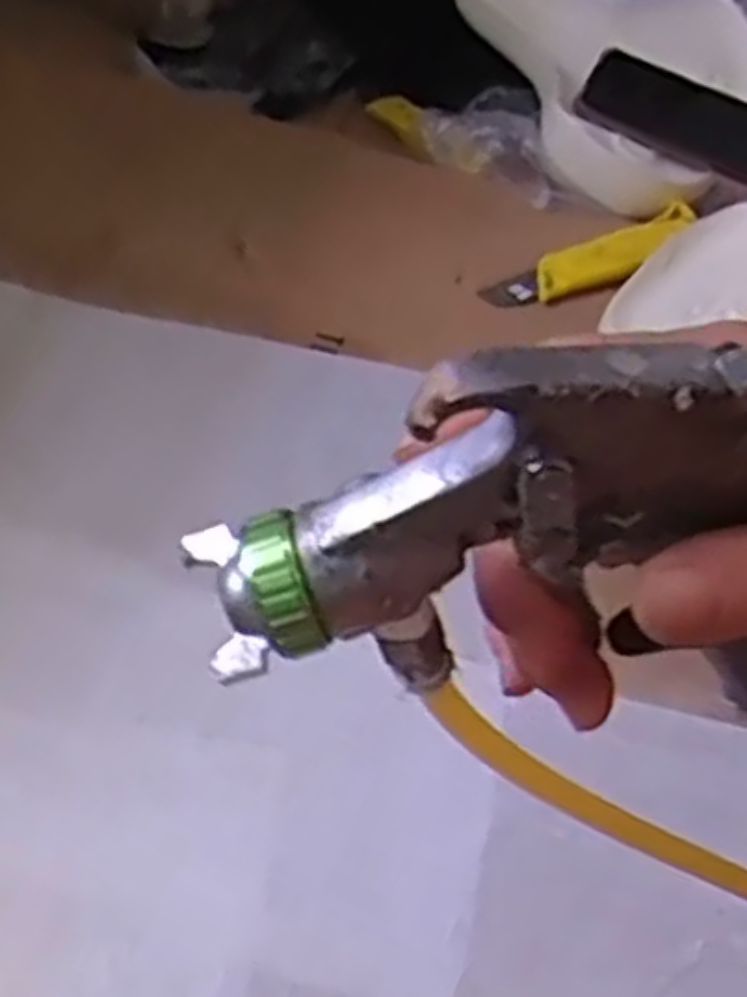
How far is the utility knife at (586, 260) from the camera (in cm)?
82.5
